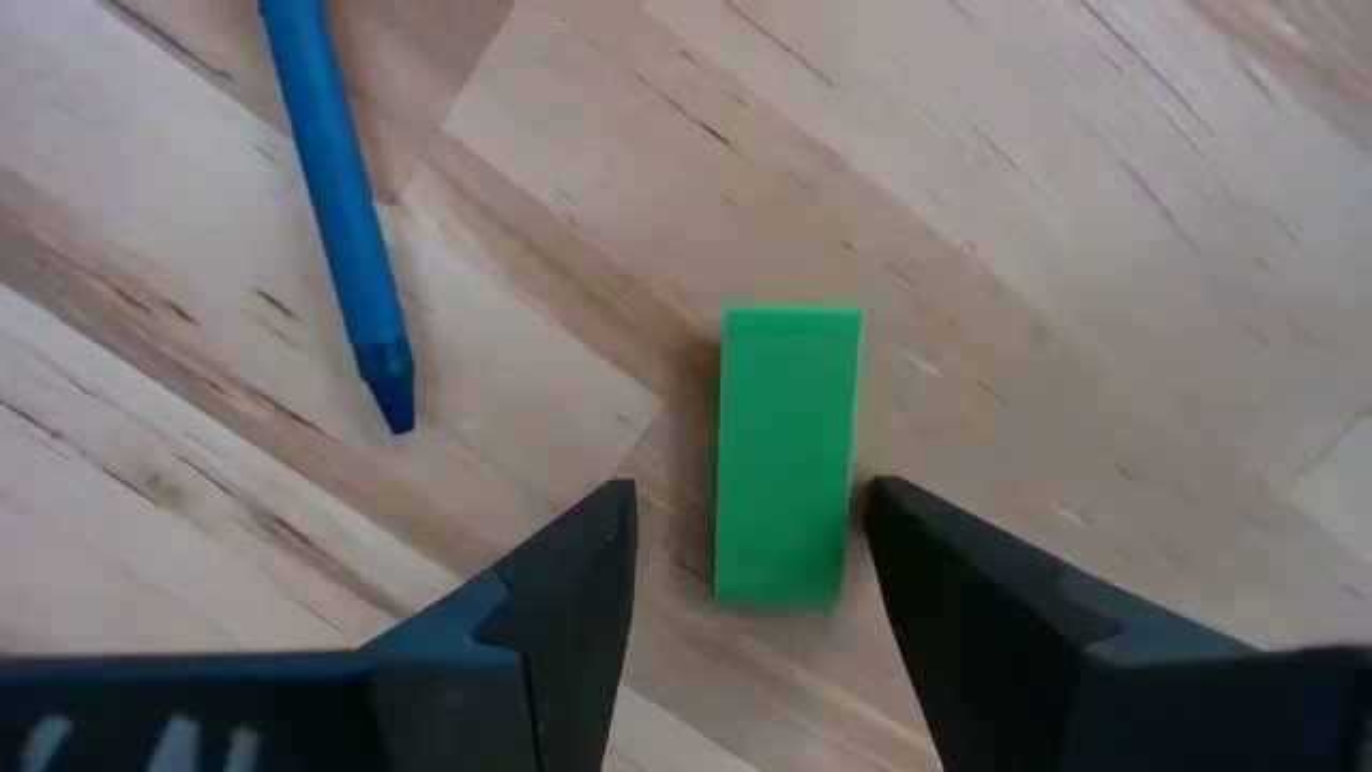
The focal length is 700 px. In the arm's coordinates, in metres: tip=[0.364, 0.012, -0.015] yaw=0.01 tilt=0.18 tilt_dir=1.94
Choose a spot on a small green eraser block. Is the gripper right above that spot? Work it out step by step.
Small green eraser block: at (794, 346)
Where the gripper would land: (768, 505)
Gap right in the picture ~ 0.002 m
Gap up in the picture ~ 0.027 m
Picture right, in the arm's axes = (cos(yaw), sin(yaw)) = (cos(0.01), sin(0.01)) = (1.000, 0.010)
Picture up, in the arm's axes = (-sin(yaw), cos(yaw)) = (-0.010, 1.000)
Move = gap right * picture right + gap up * picture up = 0.002 * (1.000, 0.010) + 0.027 * (-0.010, 1.000) = (0.002, 0.027) m
New position = tip + move = (0.364, 0.012) + (0.002, 0.027) = (0.366, 0.039) m
Length of the move = sqrt(0.002**2 + 0.027**2) = 0.027 m
Lined up (within 0.02 m)? 0.027 >= 0.02, so no
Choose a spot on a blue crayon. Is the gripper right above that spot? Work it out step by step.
Blue crayon: at (331, 129)
Where the gripper would land: (768, 505)
Gap right in the picture ~ -0.057 m
Gap up in the picture ~ 0.055 m
Picture right, in the arm's axes = (cos(yaw), sin(yaw)) = (cos(0.01), sin(0.01)) = (1.000, 0.010)
Picture up, in the arm's axes = (-sin(yaw), cos(yaw)) = (-0.010, 1.000)
Move = gap right * picture right + gap up * picture up = -0.057 * (1.000, 0.010) + 0.055 * (-0.010, 1.000) = (-0.058, 0.054) m
New position = tip + move = (0.364, 0.012) + (-0.058, 0.054) = (0.306, 0.066) m
Length of the move = sqrt((-0.058)**2 + 0.054**2) = 0.079 m
Lined up (within 0.02 m)? 0.079 >= 0.02, so no
